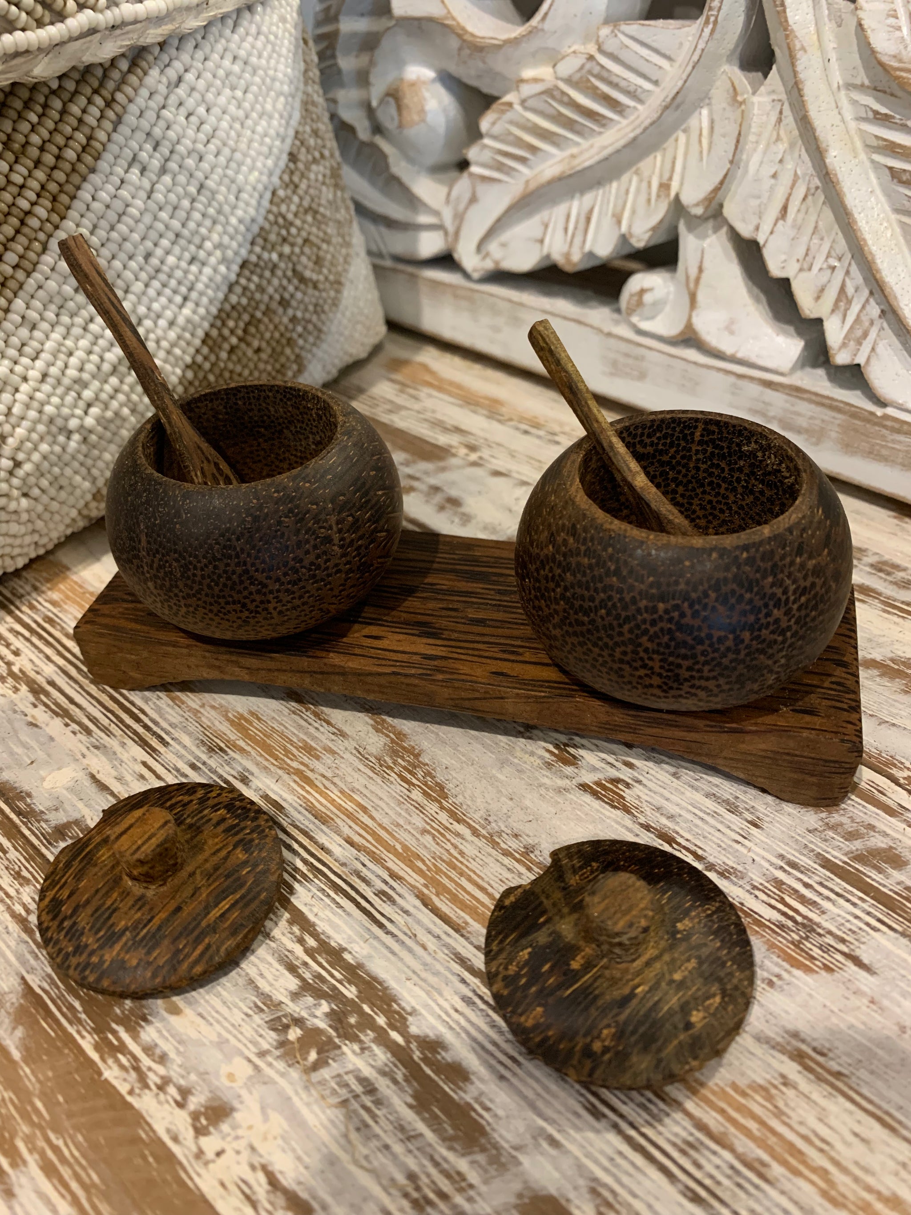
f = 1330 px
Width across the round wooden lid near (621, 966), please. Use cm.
approximately 5.9 cm
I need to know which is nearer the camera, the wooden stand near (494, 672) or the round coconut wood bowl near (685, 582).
the round coconut wood bowl
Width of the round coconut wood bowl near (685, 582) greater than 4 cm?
yep
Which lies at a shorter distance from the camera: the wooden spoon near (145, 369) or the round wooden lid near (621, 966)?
the round wooden lid
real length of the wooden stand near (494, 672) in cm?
approximately 21.0 cm
